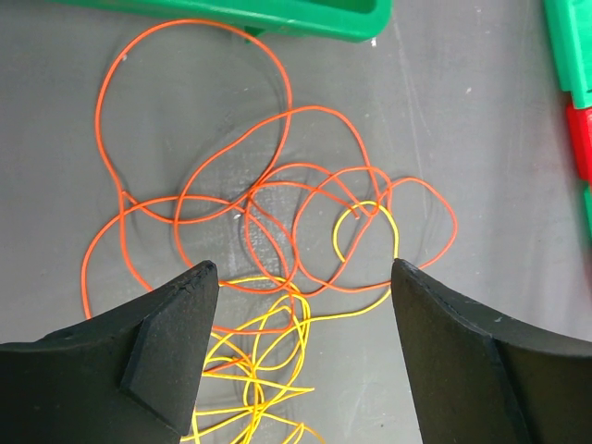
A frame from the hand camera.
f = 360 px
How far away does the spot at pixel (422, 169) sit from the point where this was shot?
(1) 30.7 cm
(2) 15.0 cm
(1) 30.7 cm
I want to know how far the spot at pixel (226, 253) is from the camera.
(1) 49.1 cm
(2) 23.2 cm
(2) 23.2 cm
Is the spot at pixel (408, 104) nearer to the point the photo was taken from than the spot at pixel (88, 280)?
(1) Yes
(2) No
(2) No
